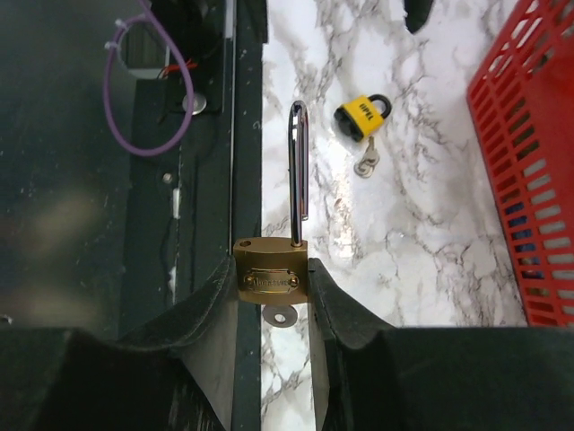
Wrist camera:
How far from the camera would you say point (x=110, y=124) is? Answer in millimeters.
436 mm.

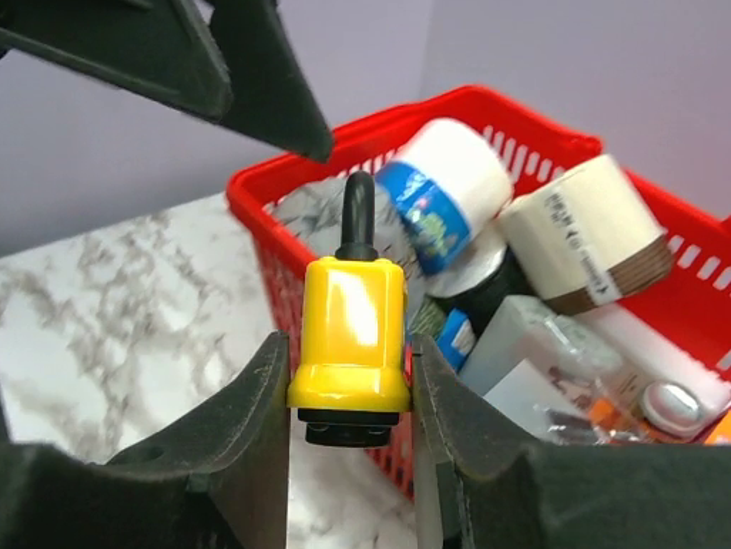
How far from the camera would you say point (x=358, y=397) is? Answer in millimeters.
117 mm.

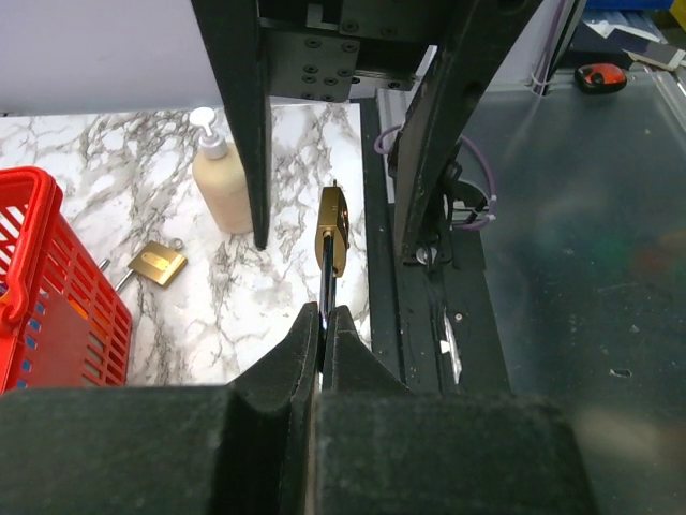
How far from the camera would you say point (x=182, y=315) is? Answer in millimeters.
552 mm.

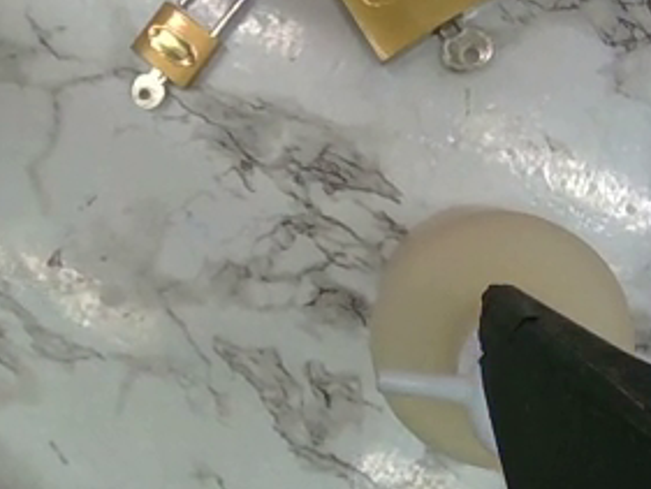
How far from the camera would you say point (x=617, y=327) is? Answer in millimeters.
268 mm.

